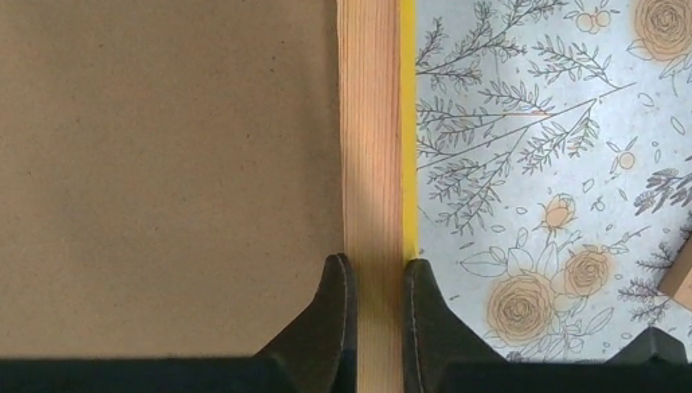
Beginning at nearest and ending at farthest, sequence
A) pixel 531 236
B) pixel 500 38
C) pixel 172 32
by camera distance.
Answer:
1. pixel 172 32
2. pixel 500 38
3. pixel 531 236

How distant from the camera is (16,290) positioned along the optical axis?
0.633 ft

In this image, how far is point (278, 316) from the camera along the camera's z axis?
0.585 feet

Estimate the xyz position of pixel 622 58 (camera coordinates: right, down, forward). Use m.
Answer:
(0.145, -0.072, 0.289)

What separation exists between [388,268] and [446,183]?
159 mm

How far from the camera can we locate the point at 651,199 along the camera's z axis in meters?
0.304

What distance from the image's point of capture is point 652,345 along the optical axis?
0.144 meters

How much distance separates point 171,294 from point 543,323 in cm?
21.0

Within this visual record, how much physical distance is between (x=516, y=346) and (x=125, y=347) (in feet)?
0.677

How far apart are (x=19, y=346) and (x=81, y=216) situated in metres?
0.052

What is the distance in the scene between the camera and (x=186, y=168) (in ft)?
0.572

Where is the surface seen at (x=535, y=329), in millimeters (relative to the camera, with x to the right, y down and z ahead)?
(105, 73, 310)

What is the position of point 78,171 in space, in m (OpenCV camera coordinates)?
(-0.080, -0.007, 0.181)

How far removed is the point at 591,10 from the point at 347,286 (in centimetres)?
23.5

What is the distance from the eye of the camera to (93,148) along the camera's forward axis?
0.178 meters

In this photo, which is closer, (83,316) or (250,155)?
(250,155)

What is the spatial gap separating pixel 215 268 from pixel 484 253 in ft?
0.540

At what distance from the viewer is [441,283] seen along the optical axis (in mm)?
300

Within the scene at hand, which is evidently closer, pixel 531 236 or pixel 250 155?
pixel 250 155

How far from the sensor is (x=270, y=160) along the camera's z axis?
168 mm

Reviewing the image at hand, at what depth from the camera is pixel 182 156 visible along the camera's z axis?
17.4 centimetres

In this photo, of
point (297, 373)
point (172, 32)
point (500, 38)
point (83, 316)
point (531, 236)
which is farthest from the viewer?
point (531, 236)
